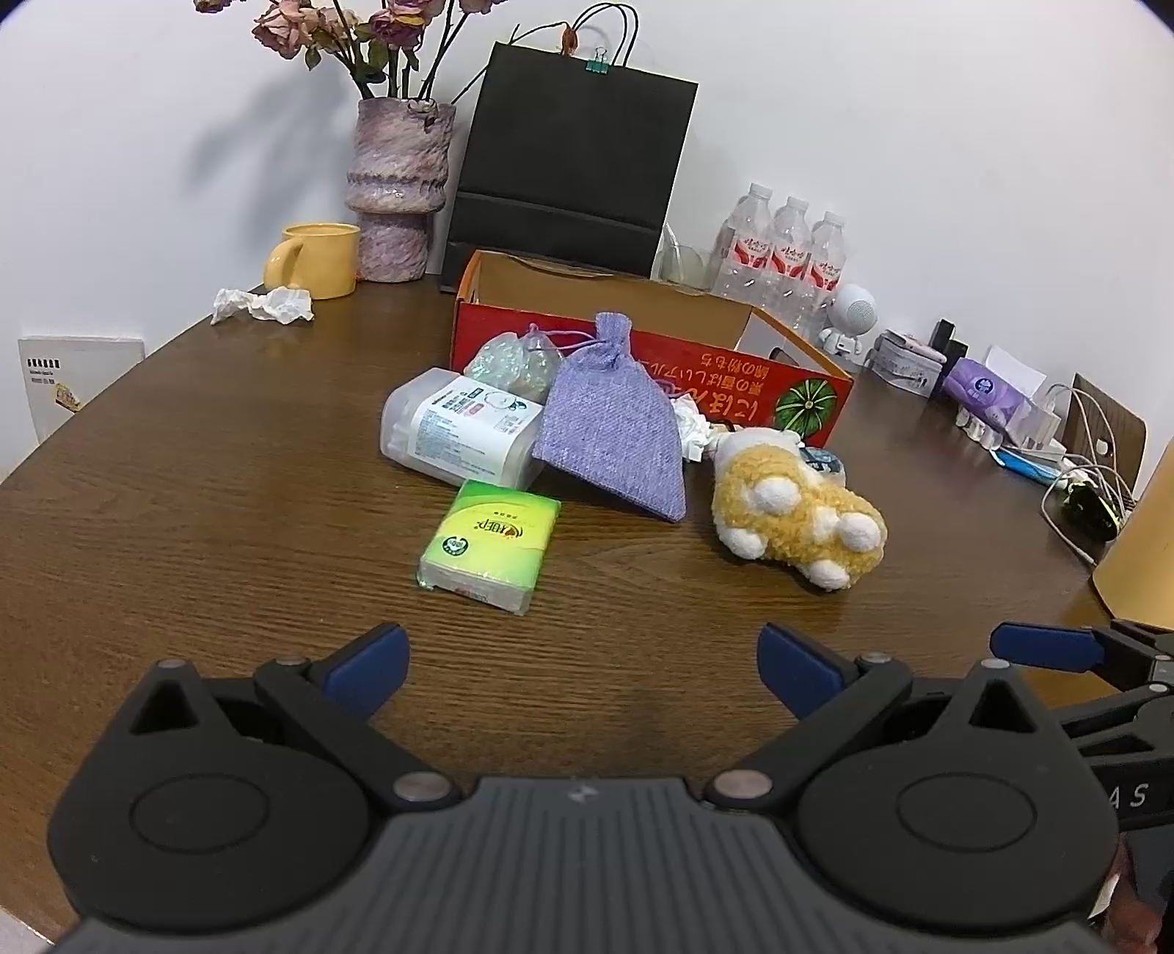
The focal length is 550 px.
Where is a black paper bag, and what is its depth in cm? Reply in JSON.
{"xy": [573, 162], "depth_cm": 56.7}
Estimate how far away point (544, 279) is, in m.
0.562
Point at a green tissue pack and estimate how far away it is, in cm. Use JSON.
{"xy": [489, 544], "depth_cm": 23.5}
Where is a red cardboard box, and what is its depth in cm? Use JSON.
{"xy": [742, 368], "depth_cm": 40.4}
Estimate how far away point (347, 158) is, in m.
0.622
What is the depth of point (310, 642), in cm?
19.4
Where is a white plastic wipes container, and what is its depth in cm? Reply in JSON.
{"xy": [459, 430], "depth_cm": 27.6}
